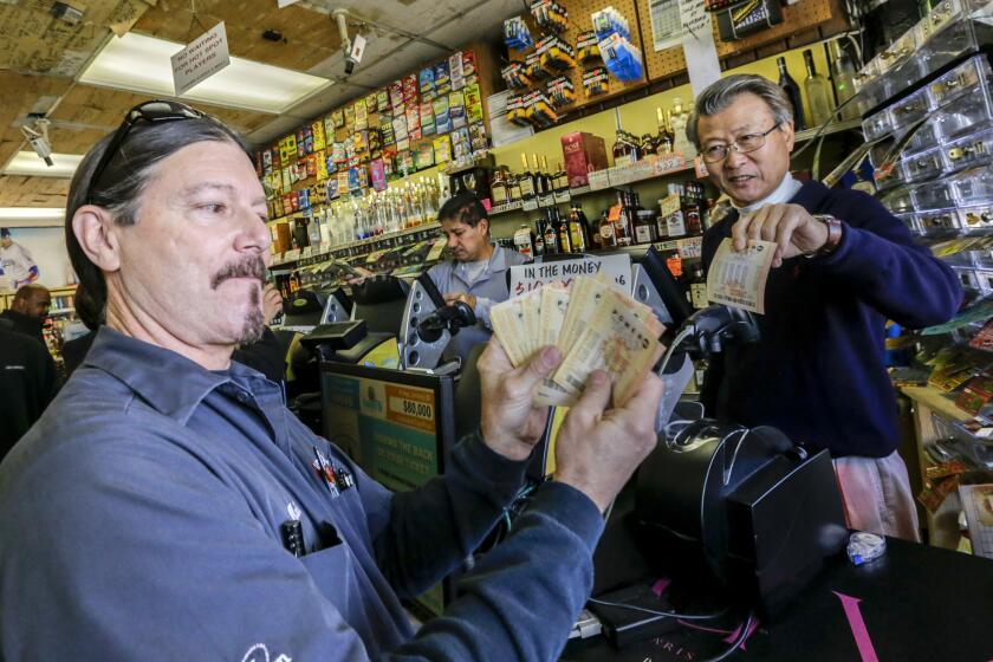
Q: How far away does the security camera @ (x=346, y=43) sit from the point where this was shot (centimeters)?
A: 267
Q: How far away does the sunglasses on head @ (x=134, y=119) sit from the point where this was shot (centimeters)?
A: 81
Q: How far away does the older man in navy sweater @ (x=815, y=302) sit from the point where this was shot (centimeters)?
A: 123
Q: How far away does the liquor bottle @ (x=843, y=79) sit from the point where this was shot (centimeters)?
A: 221
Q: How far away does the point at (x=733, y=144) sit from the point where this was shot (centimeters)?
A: 130
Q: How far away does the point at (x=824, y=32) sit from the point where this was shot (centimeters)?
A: 226
